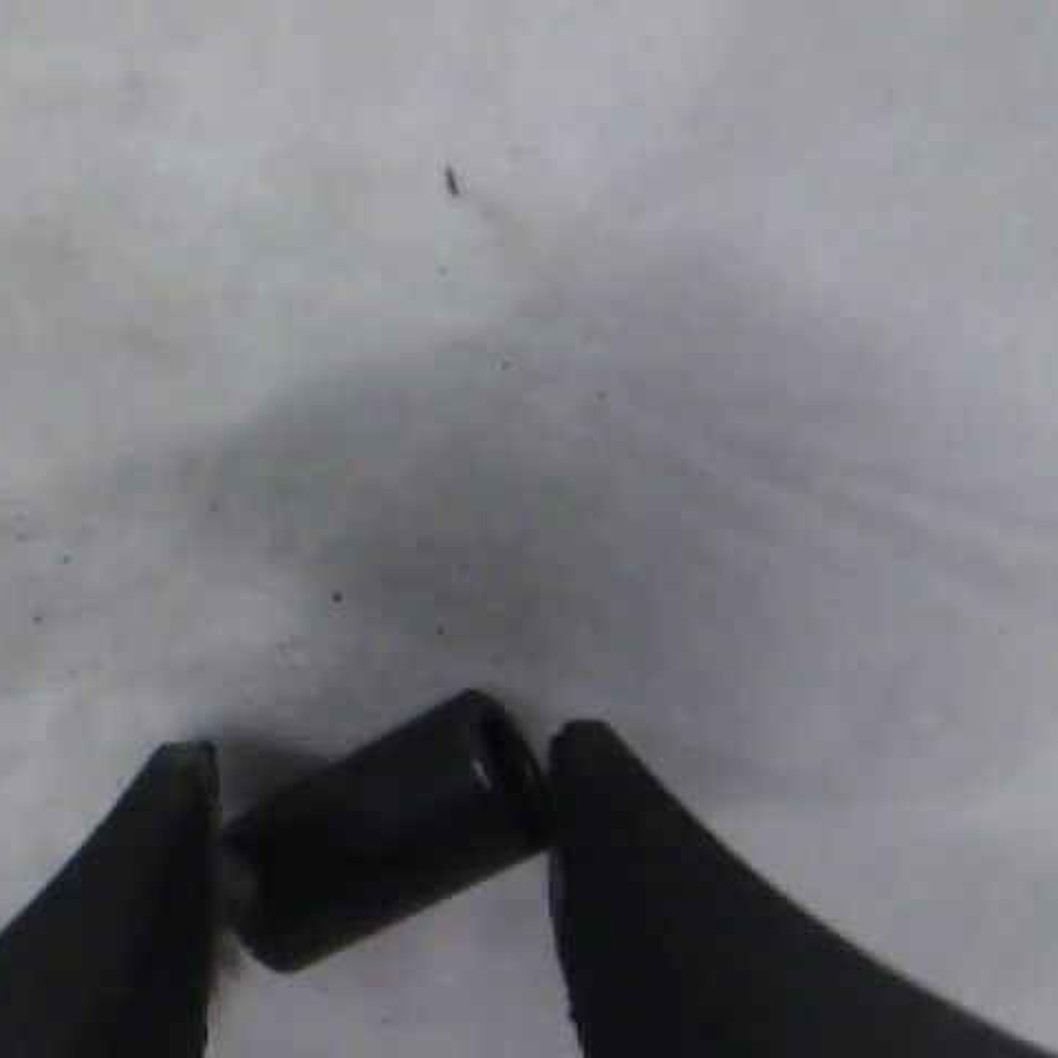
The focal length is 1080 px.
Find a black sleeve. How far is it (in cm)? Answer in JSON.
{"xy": [366, 858], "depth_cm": 11.4}
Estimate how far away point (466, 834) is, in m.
0.112
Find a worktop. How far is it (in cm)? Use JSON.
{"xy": [320, 265], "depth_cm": 9.8}
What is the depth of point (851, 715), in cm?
12.2
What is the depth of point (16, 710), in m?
0.116
